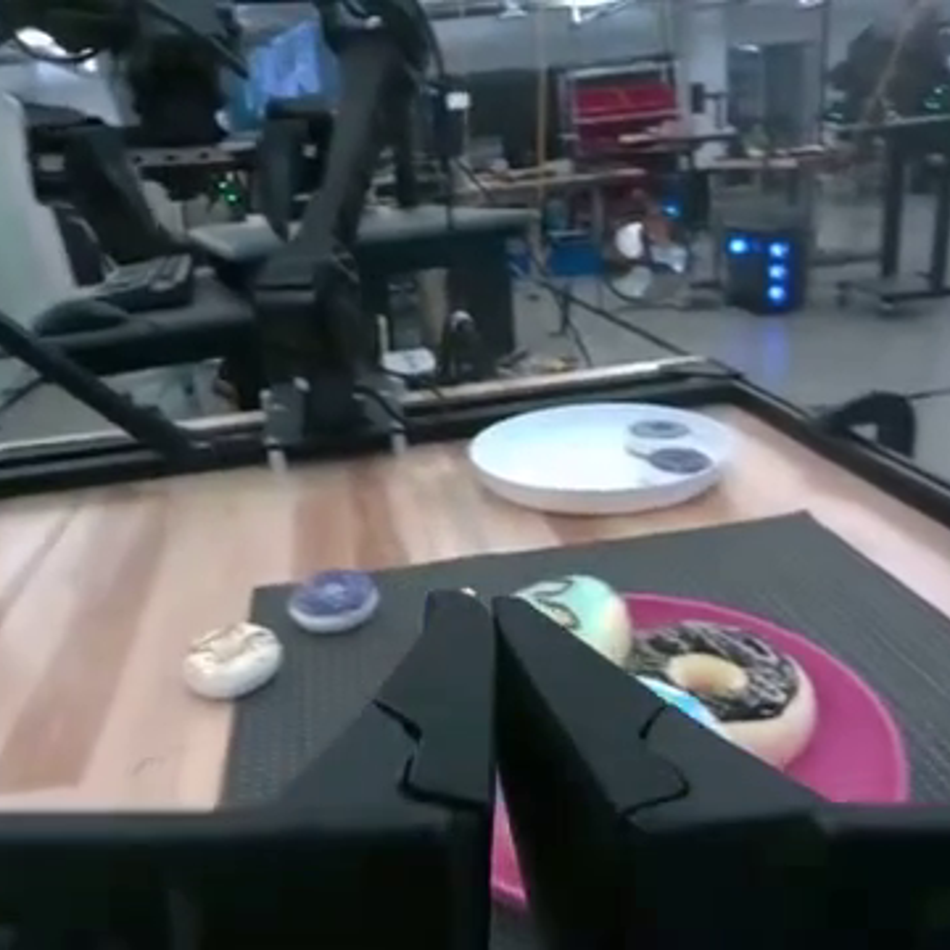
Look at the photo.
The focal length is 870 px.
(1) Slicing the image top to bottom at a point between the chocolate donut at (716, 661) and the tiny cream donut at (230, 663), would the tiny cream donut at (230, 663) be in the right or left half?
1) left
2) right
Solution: 1
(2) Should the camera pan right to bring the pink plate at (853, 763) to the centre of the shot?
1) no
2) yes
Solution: 2
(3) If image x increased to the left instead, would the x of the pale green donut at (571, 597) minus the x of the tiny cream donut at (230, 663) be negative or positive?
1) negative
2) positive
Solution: 1
